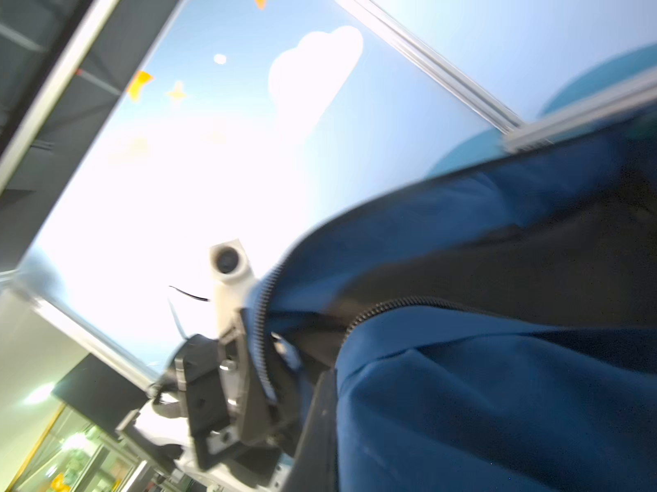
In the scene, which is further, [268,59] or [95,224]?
[95,224]

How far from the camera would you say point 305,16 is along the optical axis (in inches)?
25.81

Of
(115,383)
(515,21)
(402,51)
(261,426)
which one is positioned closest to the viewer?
(261,426)

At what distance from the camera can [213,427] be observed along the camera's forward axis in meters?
0.178

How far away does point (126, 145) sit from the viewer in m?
0.707

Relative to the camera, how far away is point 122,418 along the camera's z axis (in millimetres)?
852

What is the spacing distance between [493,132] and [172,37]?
0.843 metres

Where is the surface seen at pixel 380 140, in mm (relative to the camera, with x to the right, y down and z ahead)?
(132, -252, 682)

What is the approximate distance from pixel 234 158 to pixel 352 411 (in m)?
0.715

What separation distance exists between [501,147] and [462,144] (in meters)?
0.095

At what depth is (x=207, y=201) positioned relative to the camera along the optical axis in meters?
0.714

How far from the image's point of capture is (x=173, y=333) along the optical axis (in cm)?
75.6

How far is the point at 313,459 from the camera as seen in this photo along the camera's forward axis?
2.57 inches

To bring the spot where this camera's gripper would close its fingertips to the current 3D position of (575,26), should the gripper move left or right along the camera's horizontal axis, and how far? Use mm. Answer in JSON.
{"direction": "right", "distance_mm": 376}

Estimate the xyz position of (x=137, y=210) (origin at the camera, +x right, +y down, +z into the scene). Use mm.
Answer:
(-495, -89, 723)

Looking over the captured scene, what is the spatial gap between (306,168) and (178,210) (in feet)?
1.147

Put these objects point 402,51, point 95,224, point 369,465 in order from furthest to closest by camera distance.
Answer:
point 95,224 → point 402,51 → point 369,465

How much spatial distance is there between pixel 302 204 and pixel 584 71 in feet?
1.946

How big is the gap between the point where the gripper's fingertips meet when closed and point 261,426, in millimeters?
95

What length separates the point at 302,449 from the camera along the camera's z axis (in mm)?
68

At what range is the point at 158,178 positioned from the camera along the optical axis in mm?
712

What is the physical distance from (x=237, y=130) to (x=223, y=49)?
0.191 metres

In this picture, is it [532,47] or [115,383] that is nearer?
[532,47]

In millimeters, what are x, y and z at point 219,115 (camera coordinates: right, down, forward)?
(-276, -316, 690)

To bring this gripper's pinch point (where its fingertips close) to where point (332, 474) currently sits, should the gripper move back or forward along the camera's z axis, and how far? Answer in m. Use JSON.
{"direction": "back", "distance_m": 0.036}

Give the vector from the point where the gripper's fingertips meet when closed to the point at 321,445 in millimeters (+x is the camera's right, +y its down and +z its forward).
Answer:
(-2, 0, -30)

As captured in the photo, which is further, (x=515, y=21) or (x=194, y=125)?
(x=194, y=125)
